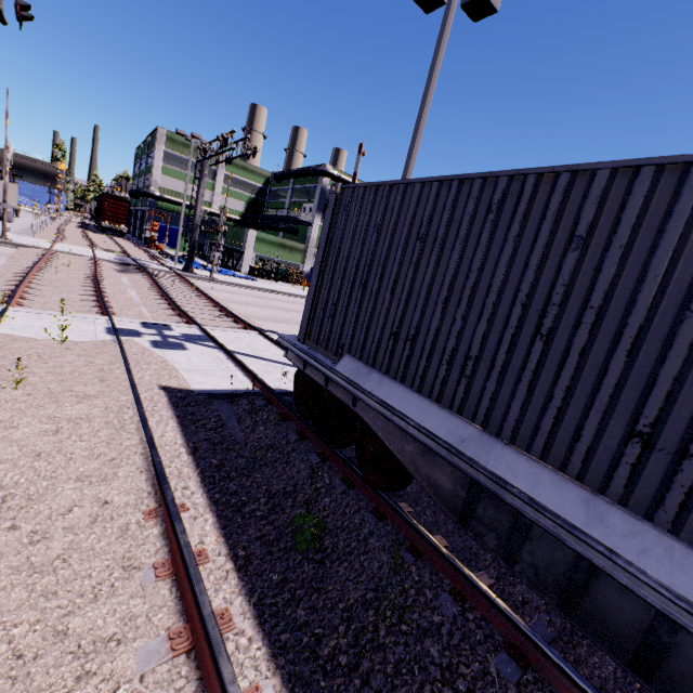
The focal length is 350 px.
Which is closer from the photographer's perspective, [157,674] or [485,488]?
[157,674]

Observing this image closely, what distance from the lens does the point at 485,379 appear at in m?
3.33

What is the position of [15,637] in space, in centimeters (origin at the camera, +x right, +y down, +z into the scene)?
(-218, 192, 228)

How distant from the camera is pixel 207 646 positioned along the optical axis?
242 centimetres

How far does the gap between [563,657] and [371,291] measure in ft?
13.7

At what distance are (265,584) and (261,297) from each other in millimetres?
22873

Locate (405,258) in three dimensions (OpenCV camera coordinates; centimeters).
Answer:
(73, -109, 428)

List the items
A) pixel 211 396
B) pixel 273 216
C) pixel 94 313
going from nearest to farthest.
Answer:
pixel 211 396 → pixel 94 313 → pixel 273 216

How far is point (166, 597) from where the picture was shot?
2.76 m

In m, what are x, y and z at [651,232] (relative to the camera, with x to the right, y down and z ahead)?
(2.15, -0.80, 2.44)

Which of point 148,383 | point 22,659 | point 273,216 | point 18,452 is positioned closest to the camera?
point 22,659

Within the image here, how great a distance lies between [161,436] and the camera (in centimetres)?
475

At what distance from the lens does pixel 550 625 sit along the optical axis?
3422 mm

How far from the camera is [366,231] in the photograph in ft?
16.0

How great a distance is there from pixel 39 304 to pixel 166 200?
144 ft

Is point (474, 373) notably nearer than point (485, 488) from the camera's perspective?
No

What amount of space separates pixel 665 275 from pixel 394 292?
2.56 meters

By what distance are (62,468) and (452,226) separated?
5000 mm

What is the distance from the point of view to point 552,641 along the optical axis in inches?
128

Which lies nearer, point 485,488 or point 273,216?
point 485,488

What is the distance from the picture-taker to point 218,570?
3.08 m

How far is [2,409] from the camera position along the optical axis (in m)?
4.48

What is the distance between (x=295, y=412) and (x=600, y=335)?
16.0 ft
